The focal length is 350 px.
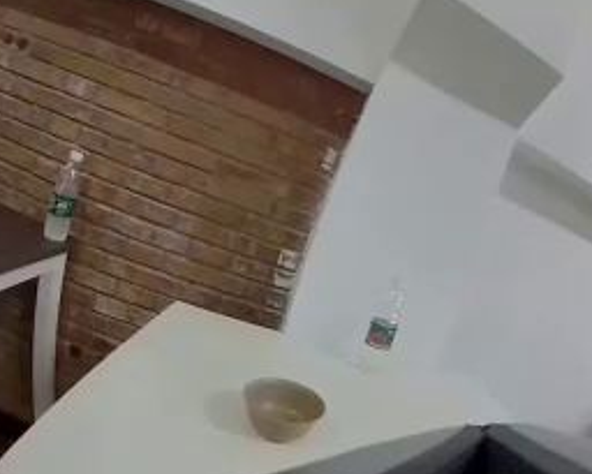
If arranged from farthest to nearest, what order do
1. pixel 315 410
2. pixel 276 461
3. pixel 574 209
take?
pixel 574 209 > pixel 315 410 > pixel 276 461

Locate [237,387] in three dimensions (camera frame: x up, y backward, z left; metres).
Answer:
(-0.237, -0.571, 0.107)

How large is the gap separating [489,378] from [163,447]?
1.08m

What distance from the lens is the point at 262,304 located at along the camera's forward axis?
103.9cm

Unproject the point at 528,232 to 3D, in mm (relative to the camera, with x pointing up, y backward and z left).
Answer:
(26, -990, -765)

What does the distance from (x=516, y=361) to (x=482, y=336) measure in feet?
0.67

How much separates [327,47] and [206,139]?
0.40 metres

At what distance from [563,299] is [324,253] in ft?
3.07

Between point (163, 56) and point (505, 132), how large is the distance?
37.75 inches

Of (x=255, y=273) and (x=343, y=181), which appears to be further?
(x=255, y=273)

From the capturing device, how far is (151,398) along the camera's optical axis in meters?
0.48

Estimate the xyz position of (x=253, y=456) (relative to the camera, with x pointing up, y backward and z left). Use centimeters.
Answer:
(-27.1, -42.1, 7.3)

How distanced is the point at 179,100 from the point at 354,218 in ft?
1.92

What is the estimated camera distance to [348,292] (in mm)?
842

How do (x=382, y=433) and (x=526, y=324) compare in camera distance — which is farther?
(x=526, y=324)

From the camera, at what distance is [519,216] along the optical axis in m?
0.98

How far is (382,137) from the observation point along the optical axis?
2.654 feet

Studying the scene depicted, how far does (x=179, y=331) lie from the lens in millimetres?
706

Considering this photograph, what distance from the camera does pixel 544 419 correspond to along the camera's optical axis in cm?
105.7

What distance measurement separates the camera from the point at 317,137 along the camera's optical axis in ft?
3.26

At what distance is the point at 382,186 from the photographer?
2.688 ft

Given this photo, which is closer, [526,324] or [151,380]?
[151,380]

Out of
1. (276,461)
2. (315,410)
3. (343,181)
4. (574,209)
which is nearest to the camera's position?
(276,461)
